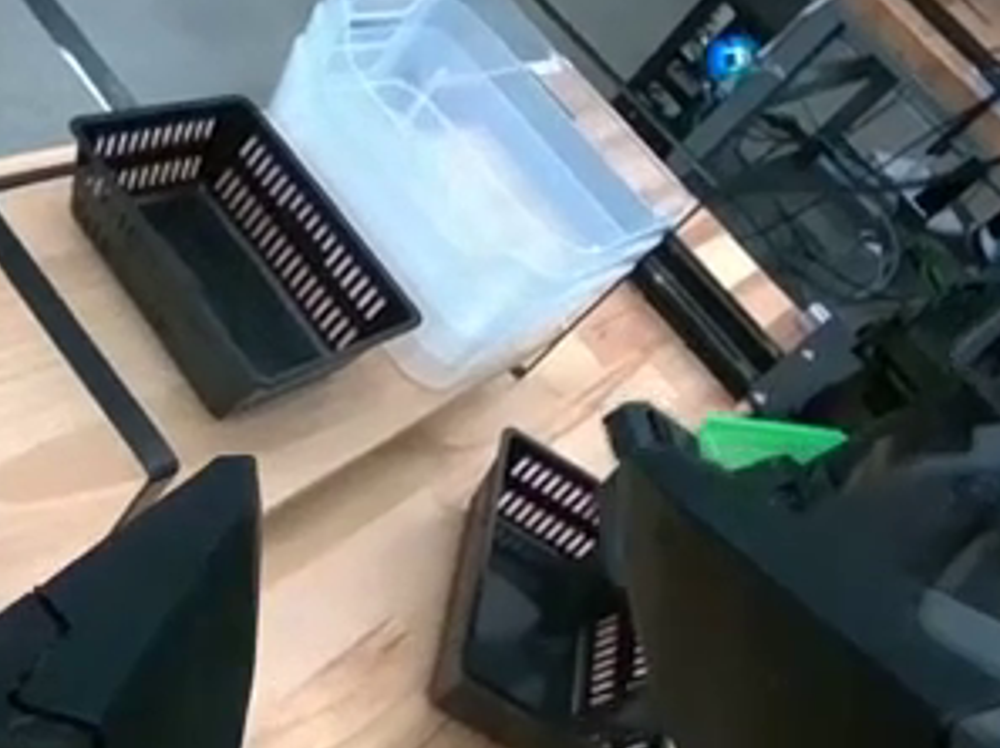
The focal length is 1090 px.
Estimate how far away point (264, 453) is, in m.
0.50
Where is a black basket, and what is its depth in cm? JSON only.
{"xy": [250, 274], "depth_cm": 54.6}
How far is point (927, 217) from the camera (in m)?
2.83
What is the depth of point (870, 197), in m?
2.93
